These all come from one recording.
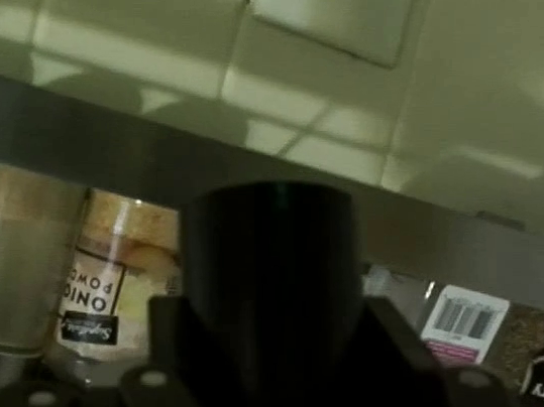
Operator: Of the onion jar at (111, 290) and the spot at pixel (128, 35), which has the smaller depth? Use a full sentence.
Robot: Looking at the onion jar at (111, 290) and the spot at pixel (128, 35), what sits nearer the lens is the onion jar at (111, 290).
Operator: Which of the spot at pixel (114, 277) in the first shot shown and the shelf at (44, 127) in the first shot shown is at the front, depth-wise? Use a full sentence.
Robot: Between the spot at pixel (114, 277) in the first shot shown and the shelf at (44, 127) in the first shot shown, the one closer to the camera is the shelf at (44, 127) in the first shot shown.
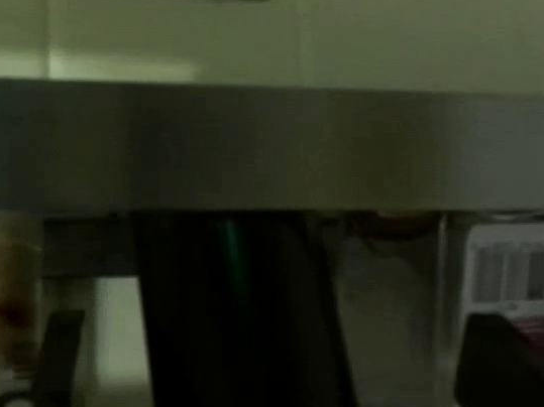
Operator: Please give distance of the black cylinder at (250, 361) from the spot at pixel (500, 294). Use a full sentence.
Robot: Going straight from the black cylinder at (250, 361) to the spot at pixel (500, 294) covers 0.075 m.
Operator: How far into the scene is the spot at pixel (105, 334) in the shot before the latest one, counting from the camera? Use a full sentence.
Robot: The camera's distance to the spot at pixel (105, 334) in the shot before the latest one comes out to 0.253 m.
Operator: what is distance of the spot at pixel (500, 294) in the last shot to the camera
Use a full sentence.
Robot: The distance from the camera to the spot at pixel (500, 294) in the last shot is 0.185 m.
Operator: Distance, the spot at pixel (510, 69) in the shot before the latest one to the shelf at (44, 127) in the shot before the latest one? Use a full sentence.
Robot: The estimated distance from the shelf at (44, 127) in the shot before the latest one to the spot at pixel (510, 69) in the shot before the latest one is 0.245 m.
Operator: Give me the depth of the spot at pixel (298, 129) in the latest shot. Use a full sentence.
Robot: The spot at pixel (298, 129) in the latest shot appears at a camera distance of 0.147 m.
